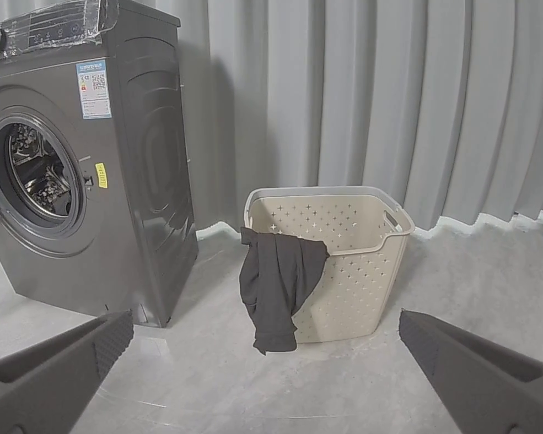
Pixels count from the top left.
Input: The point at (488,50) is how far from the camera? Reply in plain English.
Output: 83.9 centimeters from the camera.
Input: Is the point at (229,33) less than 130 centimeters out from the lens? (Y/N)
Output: Y
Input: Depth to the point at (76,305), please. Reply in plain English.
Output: Estimated at 76.1 centimeters.
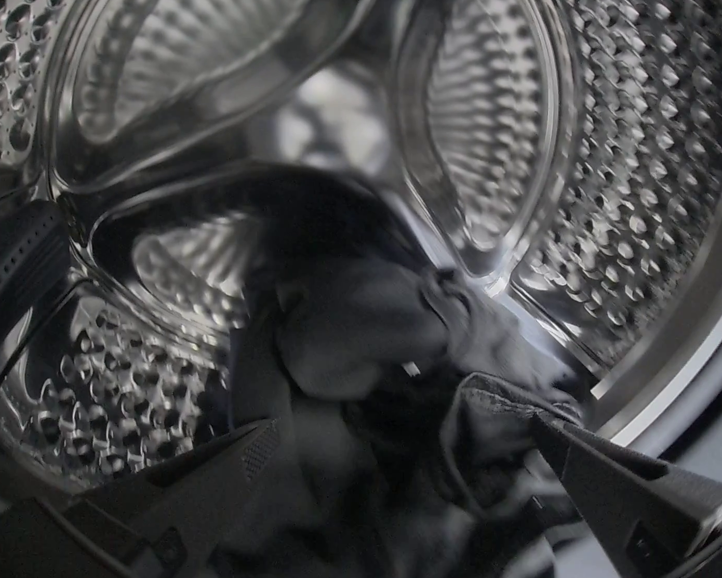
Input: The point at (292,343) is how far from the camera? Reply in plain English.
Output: 13.1 centimeters from the camera.
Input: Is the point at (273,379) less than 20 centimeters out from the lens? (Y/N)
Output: Y
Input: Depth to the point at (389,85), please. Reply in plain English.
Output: Estimated at 16.7 centimeters.
